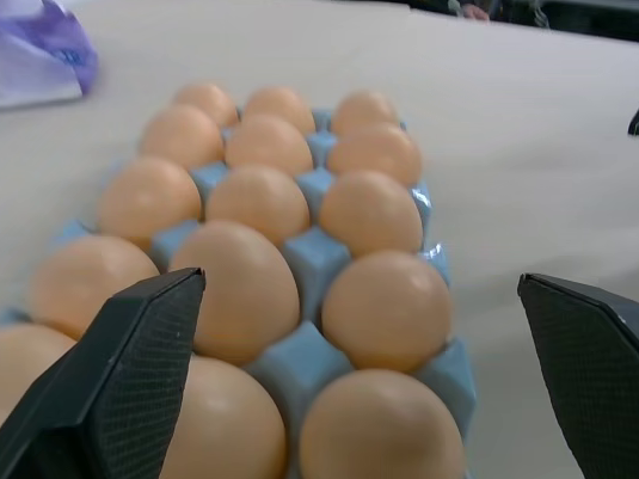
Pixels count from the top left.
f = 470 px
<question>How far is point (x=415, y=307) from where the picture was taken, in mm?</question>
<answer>139</answer>
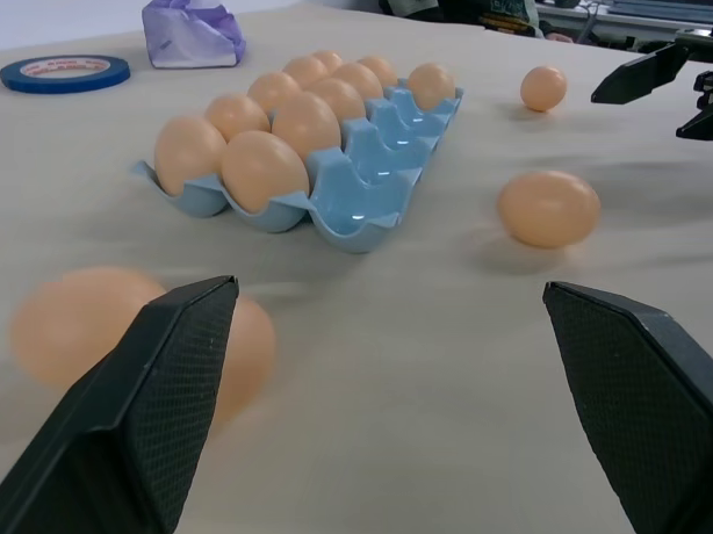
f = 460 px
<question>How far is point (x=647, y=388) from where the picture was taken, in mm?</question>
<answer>68</answer>
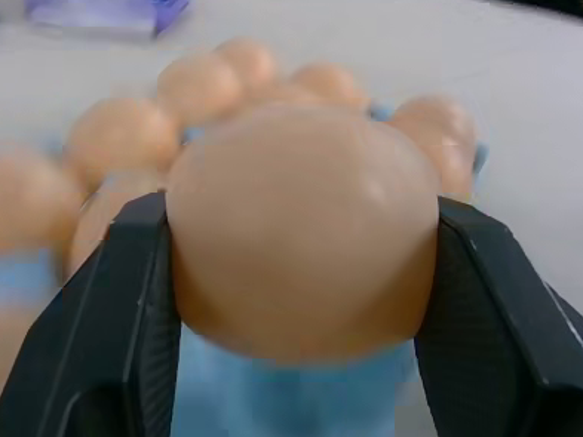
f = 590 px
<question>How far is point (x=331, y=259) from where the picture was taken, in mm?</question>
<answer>79</answer>
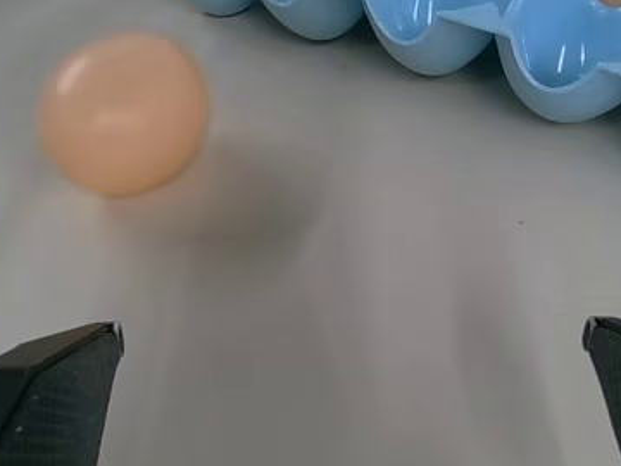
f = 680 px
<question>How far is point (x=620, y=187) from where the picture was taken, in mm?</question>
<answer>192</answer>
